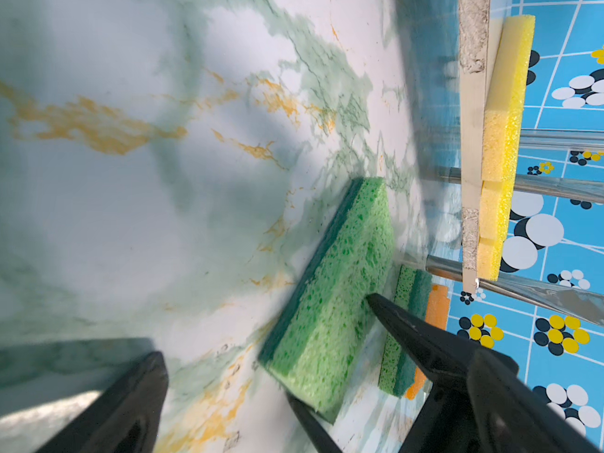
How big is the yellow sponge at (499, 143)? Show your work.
Physical size ~ 25.9 cm
Opposite edges: (482, 278), (516, 16)
Size in pixels = sqrt((516 - 482)**2 + (278 - 16)**2) = 264 px
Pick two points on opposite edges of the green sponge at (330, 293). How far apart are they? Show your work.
Physical size ~ 12.1 cm
Opposite edges: (294, 395), (373, 177)
Size in pixels = sqrt((373 - 294)**2 + (395 - 177)**2) = 232 px
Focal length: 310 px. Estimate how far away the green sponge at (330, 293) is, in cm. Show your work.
Depth = focal length * physical size / size in pixels = 310 * 12.1 / 232 = 16.2 cm
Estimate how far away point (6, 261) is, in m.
0.06
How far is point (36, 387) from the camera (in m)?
0.07
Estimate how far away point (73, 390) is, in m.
0.08
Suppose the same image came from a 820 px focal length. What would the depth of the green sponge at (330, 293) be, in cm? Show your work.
Depth = focal length * physical size / size in pixels = 820 * 12.1 / 232 = 42.8 cm
